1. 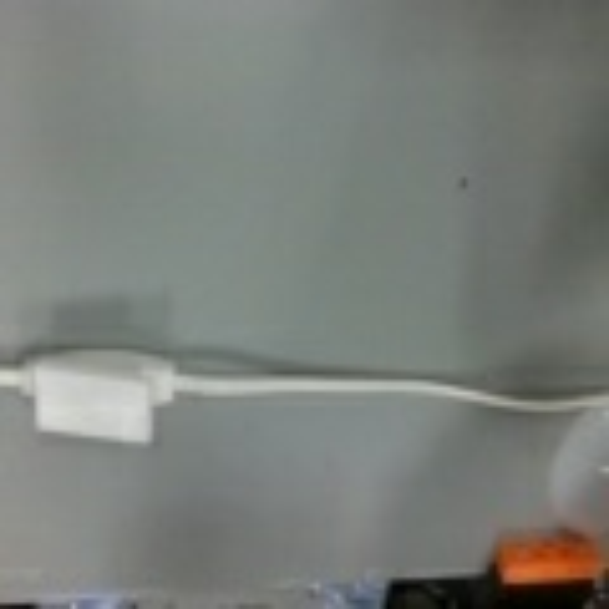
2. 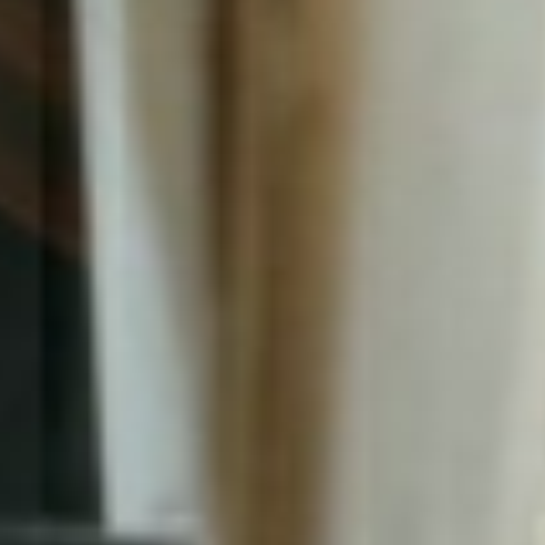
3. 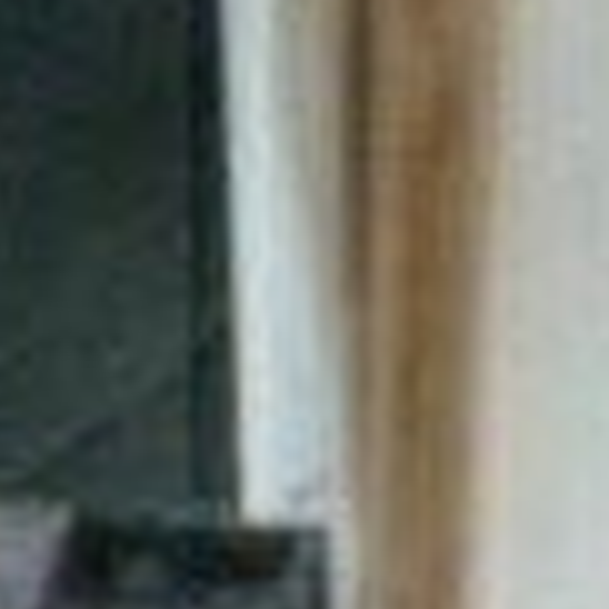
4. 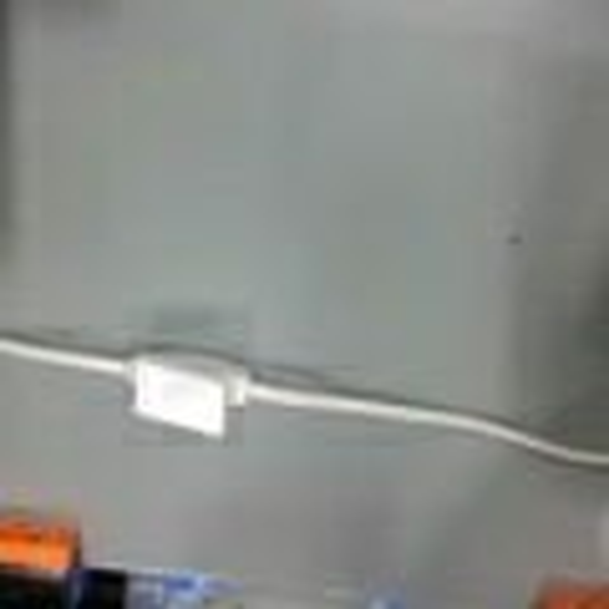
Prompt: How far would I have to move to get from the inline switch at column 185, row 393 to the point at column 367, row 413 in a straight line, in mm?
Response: 93 millimetres

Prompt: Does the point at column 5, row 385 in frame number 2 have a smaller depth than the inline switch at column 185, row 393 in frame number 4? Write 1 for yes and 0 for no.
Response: 0

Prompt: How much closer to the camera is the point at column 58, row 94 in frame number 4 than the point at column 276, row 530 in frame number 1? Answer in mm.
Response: 61 millimetres

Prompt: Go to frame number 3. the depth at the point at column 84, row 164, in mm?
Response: 480 millimetres

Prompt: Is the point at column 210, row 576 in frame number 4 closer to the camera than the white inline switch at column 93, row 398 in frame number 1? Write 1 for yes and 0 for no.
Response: 0

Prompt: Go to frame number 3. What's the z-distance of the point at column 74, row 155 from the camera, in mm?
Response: 479 millimetres

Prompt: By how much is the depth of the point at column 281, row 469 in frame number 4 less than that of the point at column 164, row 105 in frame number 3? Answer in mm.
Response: 63 millimetres

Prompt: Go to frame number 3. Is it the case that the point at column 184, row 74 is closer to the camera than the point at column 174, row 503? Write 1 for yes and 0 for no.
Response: 1

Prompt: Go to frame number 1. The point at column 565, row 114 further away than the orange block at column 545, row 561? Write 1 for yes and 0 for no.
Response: 0

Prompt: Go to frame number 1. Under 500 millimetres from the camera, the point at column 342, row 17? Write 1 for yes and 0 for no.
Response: 1

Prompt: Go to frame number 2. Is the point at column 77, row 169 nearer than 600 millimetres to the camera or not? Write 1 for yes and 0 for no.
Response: 1

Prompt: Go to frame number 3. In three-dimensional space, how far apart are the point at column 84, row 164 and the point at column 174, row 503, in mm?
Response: 129 millimetres

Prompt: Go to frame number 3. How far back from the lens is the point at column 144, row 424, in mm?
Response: 521 millimetres

